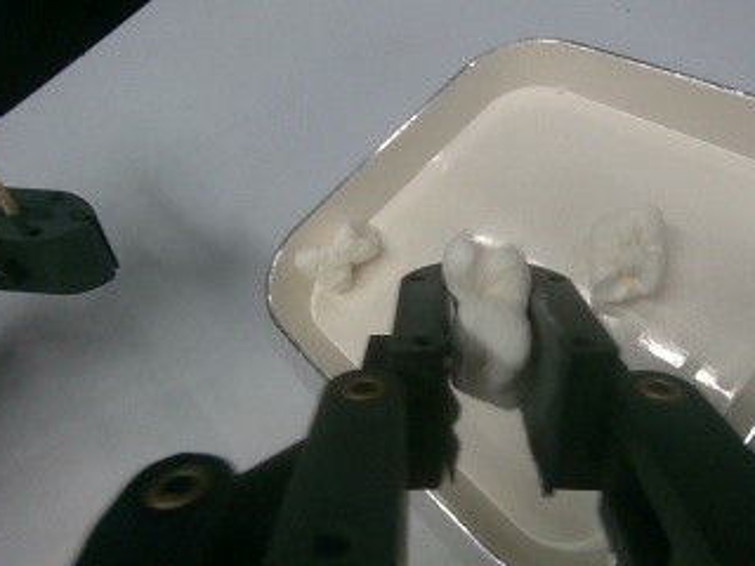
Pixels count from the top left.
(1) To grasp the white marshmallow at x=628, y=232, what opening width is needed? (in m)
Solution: 0.020 m
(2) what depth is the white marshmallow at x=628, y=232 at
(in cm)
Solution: 14.9 cm
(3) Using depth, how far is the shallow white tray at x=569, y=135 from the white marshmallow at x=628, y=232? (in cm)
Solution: 5.9 cm
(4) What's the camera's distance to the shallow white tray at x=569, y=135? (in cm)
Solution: 19.2 cm
